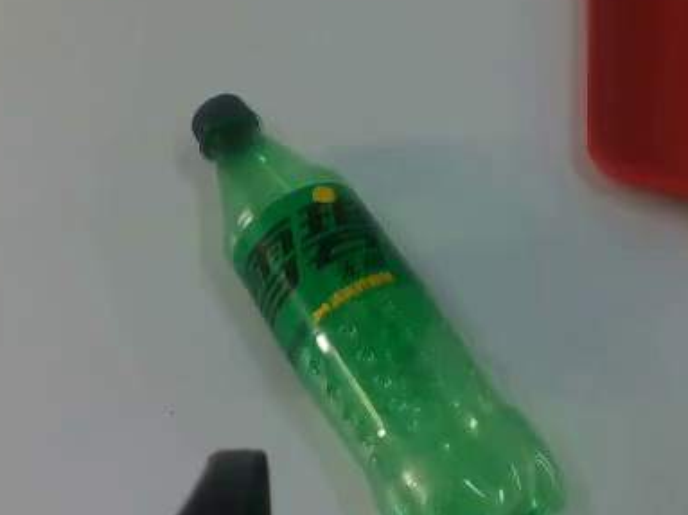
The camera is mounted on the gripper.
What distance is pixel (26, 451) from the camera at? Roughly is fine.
It's roughly 0.44 m from the lens.
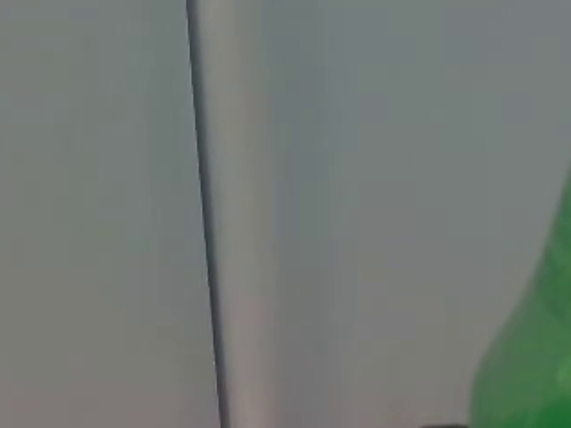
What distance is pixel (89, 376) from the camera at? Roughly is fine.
It's roughly 0.25 m from the lens.
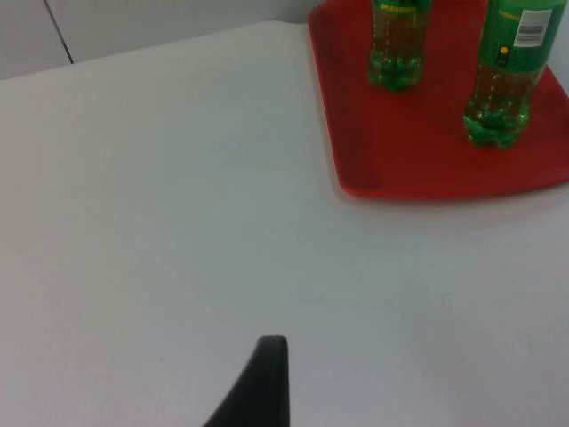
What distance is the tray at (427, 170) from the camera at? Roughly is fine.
It's roughly 0.54 m from the lens.
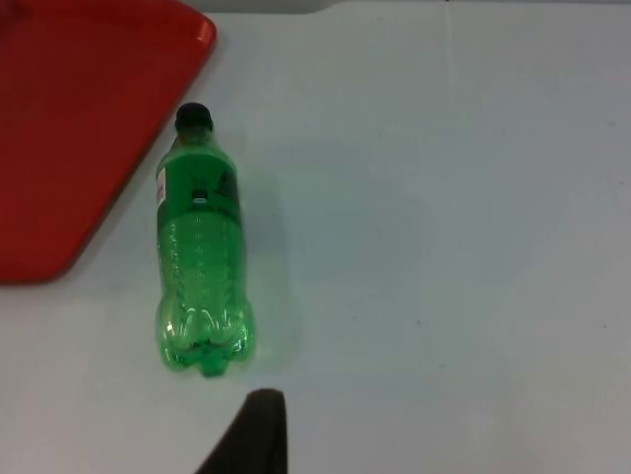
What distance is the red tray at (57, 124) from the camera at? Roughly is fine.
It's roughly 0.60 m from the lens.
